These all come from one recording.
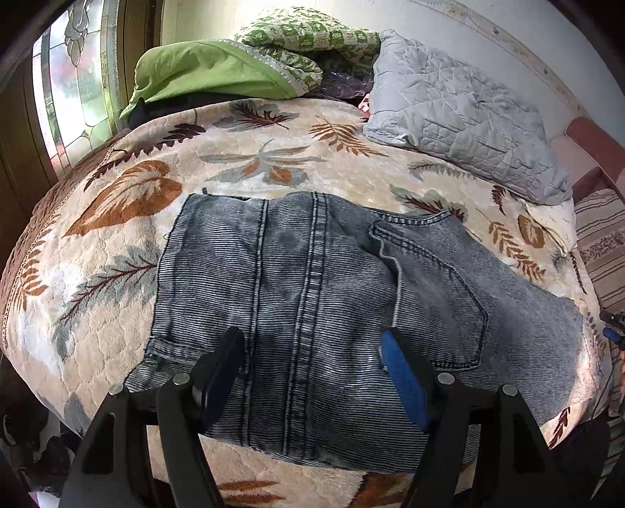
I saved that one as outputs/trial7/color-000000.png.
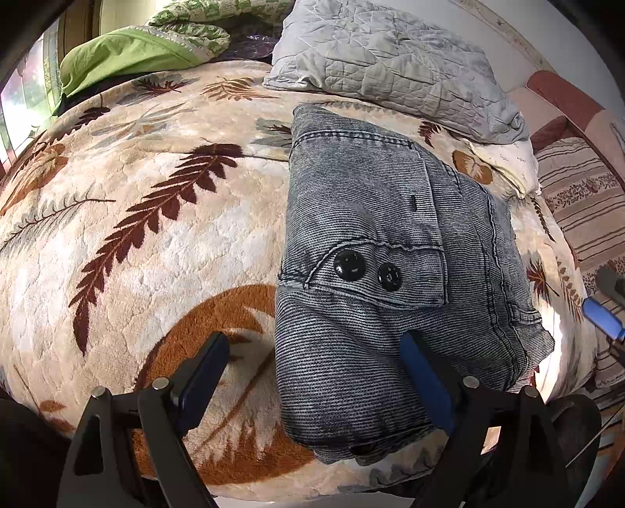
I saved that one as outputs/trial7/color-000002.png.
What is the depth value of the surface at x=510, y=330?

Around 116 millimetres.

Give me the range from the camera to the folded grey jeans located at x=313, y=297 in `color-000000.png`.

Around 143 millimetres.

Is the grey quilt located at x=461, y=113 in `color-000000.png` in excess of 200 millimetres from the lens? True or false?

True.

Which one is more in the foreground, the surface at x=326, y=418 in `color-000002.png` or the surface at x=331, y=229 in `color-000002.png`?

The surface at x=326, y=418 in `color-000002.png`.

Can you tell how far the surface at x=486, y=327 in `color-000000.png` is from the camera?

Around 173 millimetres.

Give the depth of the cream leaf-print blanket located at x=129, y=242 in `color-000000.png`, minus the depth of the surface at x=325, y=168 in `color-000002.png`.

46 millimetres.

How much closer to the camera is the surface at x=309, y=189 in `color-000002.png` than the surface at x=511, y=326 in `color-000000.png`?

52 millimetres.

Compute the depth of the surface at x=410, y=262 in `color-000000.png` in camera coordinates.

Around 181 millimetres.

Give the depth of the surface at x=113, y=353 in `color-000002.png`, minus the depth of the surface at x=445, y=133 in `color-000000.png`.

-298 millimetres.

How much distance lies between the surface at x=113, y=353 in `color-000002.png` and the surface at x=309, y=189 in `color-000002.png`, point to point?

Around 150 millimetres.

